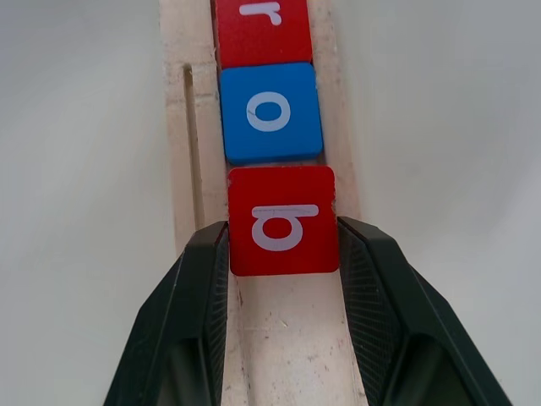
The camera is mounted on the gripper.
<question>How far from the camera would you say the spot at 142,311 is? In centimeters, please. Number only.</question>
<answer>6</answer>
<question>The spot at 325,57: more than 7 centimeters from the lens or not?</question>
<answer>yes</answer>
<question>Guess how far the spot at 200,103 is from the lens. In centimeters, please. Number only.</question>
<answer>11</answer>
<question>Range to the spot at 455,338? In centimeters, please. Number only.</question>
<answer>6</answer>
